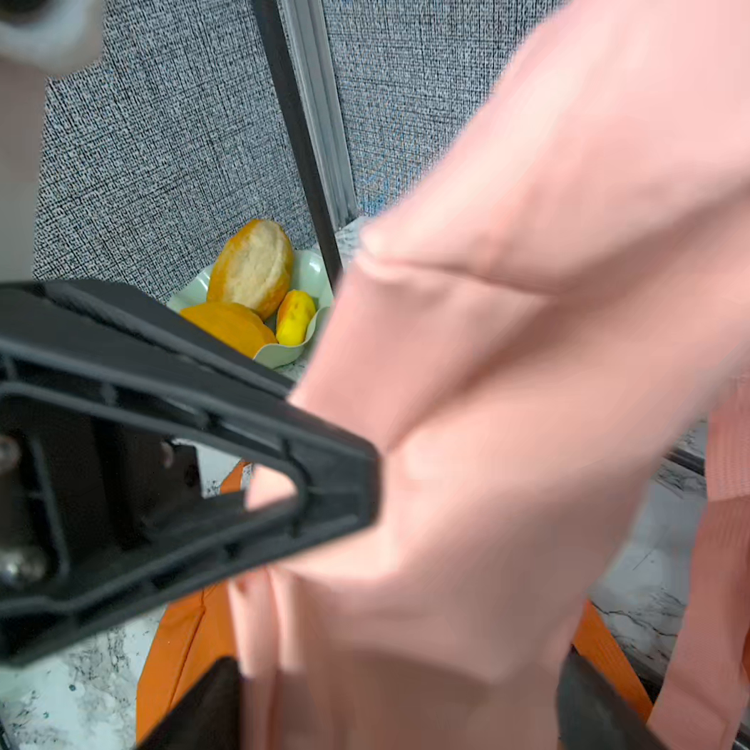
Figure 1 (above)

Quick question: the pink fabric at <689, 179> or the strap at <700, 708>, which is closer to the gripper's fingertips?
the pink fabric
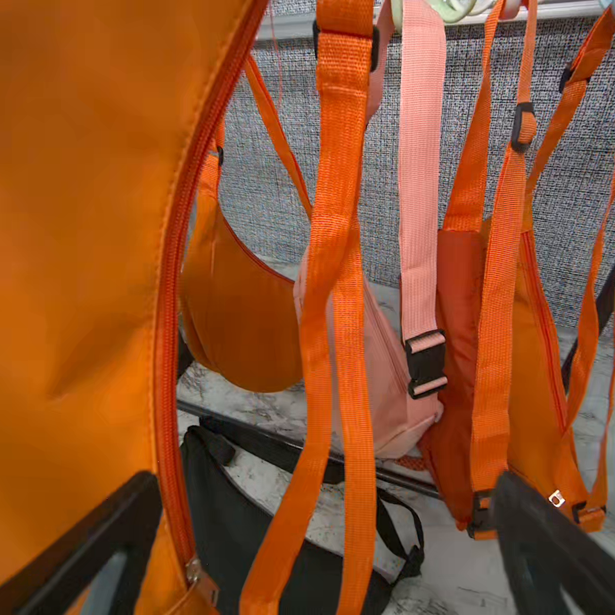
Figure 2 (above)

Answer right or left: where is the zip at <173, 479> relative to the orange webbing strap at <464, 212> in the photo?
left
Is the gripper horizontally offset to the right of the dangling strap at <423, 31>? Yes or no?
no
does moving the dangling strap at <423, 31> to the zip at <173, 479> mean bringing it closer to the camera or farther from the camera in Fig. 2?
closer
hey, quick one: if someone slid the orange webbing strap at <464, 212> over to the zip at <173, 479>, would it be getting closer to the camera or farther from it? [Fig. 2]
closer
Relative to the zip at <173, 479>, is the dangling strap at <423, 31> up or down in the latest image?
up
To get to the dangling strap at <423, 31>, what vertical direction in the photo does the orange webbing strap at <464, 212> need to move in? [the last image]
up
